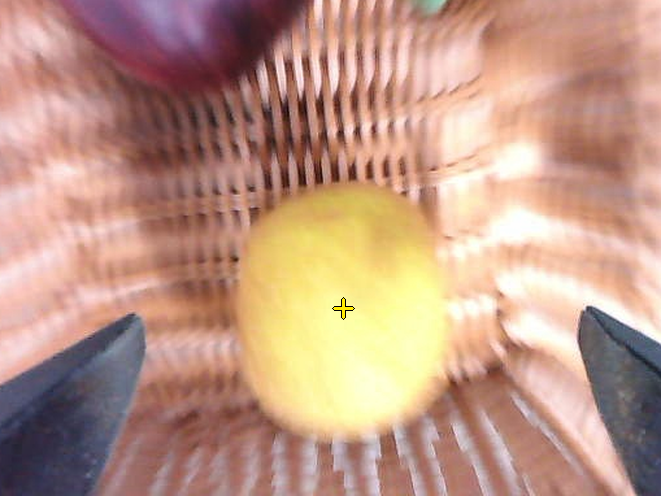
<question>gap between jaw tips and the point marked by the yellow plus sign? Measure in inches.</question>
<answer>0.7 inches</answer>
